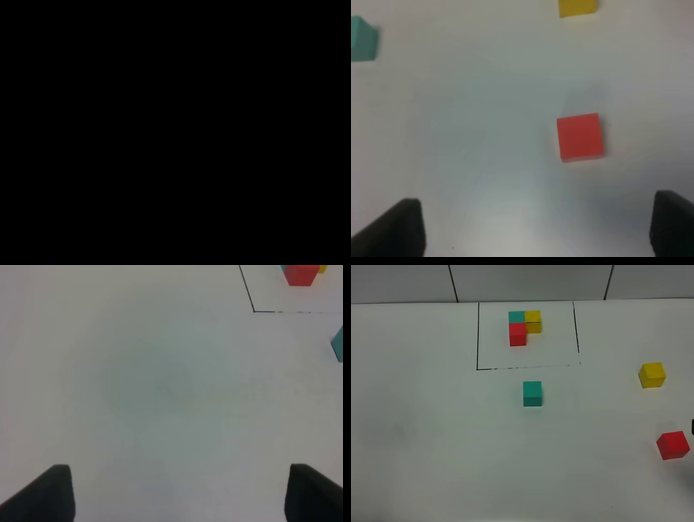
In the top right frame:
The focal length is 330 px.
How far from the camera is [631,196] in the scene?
1.061ft

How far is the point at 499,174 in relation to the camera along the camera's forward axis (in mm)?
346

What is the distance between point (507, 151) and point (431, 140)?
0.288 ft

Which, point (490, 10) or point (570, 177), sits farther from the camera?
point (490, 10)

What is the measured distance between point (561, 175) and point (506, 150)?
64mm

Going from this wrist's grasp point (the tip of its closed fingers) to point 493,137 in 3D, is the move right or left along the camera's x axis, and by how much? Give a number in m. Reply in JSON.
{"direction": "left", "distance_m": 0.036}

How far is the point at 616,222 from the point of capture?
1.048ft

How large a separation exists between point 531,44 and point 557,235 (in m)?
0.212

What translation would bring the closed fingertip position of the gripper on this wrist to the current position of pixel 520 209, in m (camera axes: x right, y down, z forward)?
(-0.005, 0.052, 0.215)

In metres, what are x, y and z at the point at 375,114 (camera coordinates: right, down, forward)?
(-0.172, -0.016, 0.383)

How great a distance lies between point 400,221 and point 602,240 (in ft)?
0.845

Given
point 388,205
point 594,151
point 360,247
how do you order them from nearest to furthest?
1. point 360,247
2. point 594,151
3. point 388,205

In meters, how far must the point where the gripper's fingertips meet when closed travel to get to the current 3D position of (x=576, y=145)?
0.193

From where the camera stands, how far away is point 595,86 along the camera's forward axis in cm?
35.5

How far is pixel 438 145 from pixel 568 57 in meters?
0.176

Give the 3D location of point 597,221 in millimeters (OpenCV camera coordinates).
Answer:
(72, 91, 322)

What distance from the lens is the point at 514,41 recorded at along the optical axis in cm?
38.2

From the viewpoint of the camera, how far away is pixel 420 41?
1.309 feet

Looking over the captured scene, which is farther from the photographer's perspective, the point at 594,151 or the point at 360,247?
the point at 594,151

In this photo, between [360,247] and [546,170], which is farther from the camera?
[546,170]

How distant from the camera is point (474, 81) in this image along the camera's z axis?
1.234ft

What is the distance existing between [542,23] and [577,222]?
226 mm

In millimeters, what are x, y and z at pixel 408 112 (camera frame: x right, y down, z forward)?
(-132, -19, 378)

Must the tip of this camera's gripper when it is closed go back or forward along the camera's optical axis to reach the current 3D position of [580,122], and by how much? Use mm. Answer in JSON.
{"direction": "forward", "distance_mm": 192}

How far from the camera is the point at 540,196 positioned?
0.335 meters

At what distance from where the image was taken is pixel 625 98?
1.139ft

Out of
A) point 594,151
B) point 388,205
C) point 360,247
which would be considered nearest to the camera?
point 360,247
